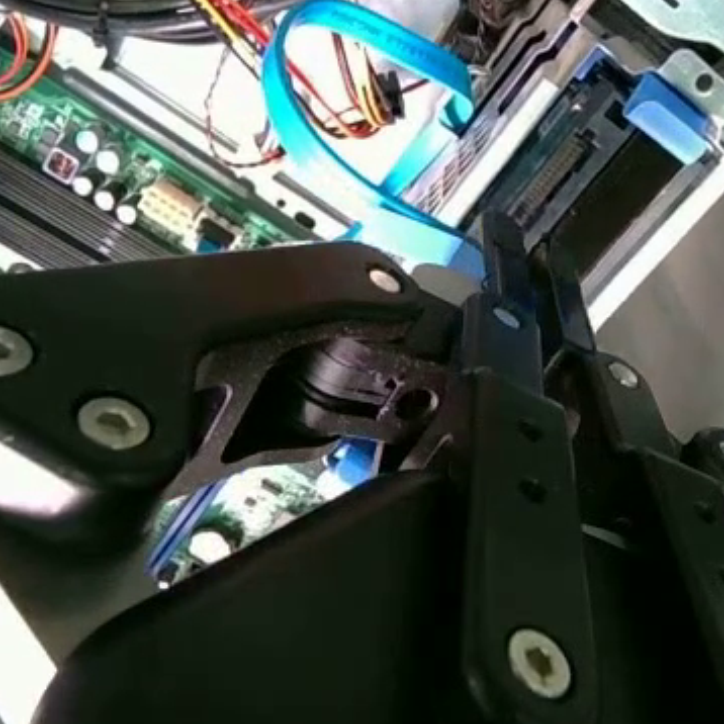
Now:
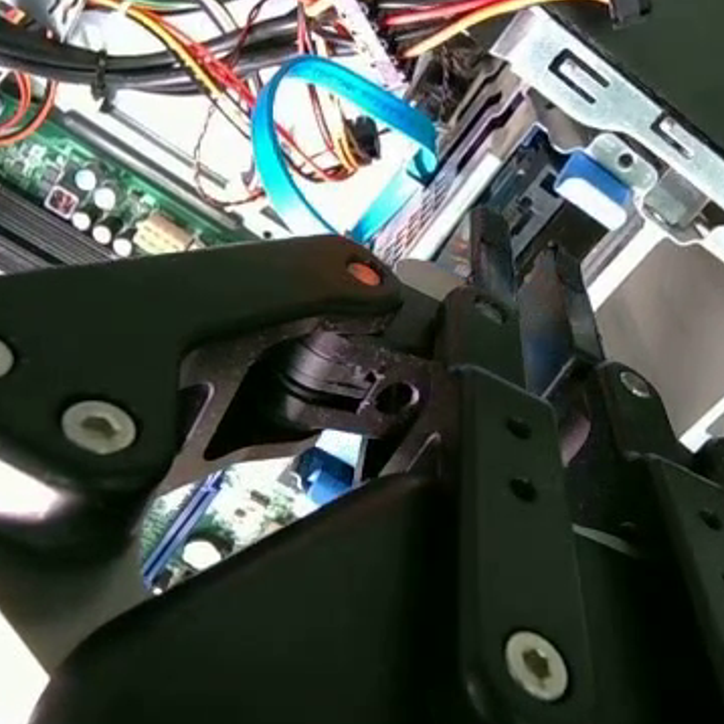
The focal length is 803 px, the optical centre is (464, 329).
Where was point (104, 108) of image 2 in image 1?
[106, 64]
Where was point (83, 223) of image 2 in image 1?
[85, 188]
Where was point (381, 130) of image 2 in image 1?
[405, 86]
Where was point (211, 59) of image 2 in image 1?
[227, 1]
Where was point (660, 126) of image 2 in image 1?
out of view
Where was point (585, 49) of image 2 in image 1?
out of view
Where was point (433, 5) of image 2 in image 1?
out of view
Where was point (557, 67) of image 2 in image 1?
out of view
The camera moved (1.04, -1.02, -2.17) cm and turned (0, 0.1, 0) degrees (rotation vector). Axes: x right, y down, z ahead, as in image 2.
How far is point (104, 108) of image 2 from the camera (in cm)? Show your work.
In image 1: (106, 64)
Lens distortion: small
Corrected for the turn = (106, 64) rotated by (0, -0.1, 0) degrees = (104, 64)
Shift in y = 64 - 108 = -44 px
Pixels from centre = 64 - 329 = -265 px
Depth = (focal length * move down - pixels from centre * move ahead) / shift = (803 * (-1.02) - (-265) * (-2.17)) / (-44) = (-819.06 - 575.05) / (-44) = -1394.11 / (-44) = 31.7 cm
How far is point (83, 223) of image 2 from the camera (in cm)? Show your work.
In image 1: (85, 188)
Lens distortion: small
Corrected for the turn = (85, 188) rotated by (0, -0.1, 0) degrees = (83, 188)
Shift in y = 188 - 223 = -35 px
Pixels from centre = 188 - 329 = -141 px
Depth = (focal length * move down - pixels from centre * move ahead) / shift = (803 * (-1.02) - (-141) * (-2.17)) / (-35) = (-819.06 - 305.97) / (-35) = -1125.03 / (-35) = 32.1 cm
